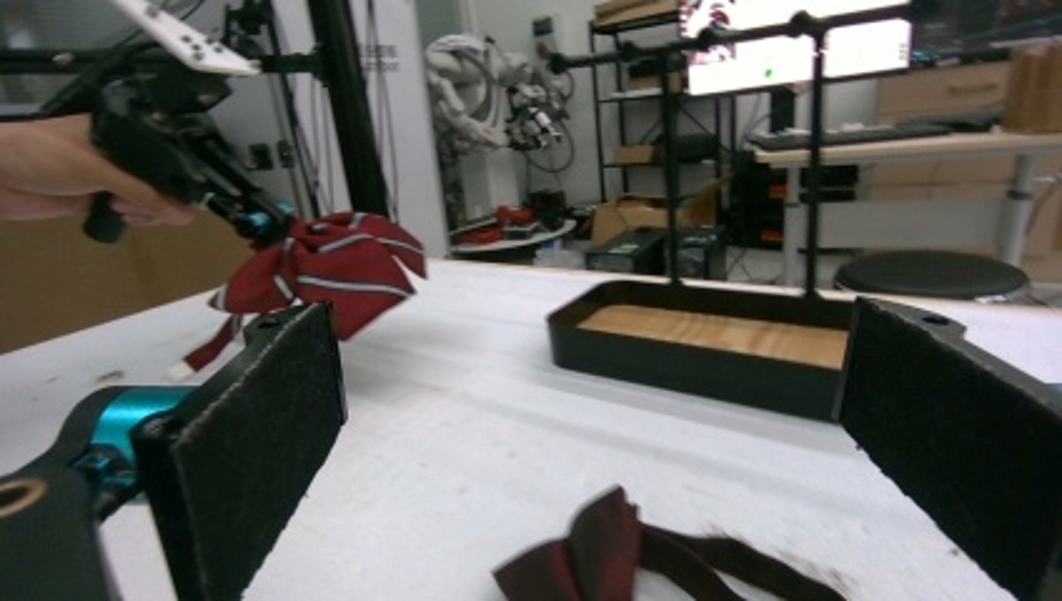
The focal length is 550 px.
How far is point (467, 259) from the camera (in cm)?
311.7
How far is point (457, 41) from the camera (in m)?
2.851
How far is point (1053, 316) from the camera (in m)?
0.341
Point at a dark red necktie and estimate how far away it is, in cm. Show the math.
Pixel: (336, 261)
Opposite edges: (212, 302), (423, 258)
Span in pixels = √((423 - 212)² + (302 - 258)²) = 216 px
True span ≈ 14.0 cm
Depth = focal length × true span / span in pixels = 550 × 14.0 / 216 = 35.6 cm
